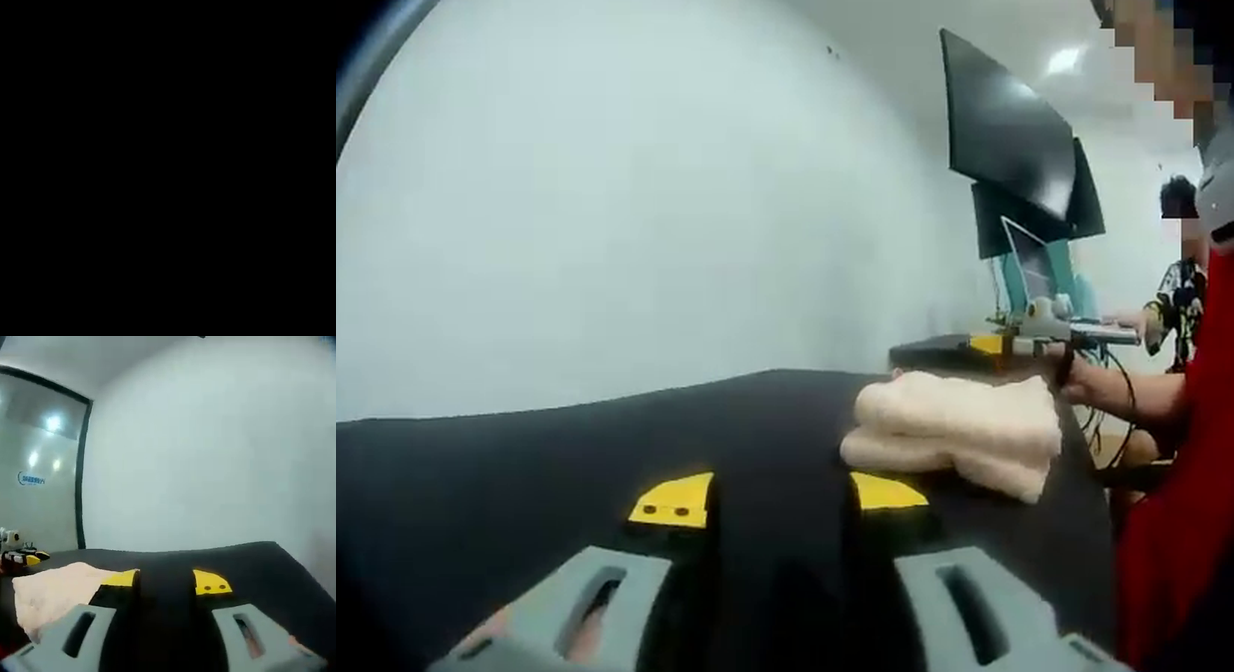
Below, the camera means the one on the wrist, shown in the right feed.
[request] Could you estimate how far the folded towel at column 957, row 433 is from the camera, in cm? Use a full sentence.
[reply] The distance from the camera to the folded towel at column 957, row 433 is 19.8 cm.
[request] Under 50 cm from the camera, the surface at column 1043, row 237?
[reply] no
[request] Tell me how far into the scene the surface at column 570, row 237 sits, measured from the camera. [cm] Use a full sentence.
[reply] The distance from the camera to the surface at column 570, row 237 is 46.4 cm.
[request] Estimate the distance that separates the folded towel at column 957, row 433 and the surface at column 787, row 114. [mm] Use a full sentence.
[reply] The straight-line distance between the folded towel at column 957, row 433 and the surface at column 787, row 114 is 1066 mm.
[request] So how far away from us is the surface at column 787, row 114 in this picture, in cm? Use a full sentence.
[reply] Along the camera's viewing axis, the surface at column 787, row 114 is 88.5 cm out.
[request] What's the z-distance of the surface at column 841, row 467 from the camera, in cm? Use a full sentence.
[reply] Looking through the camera, the surface at column 841, row 467 is about 24.8 cm away.
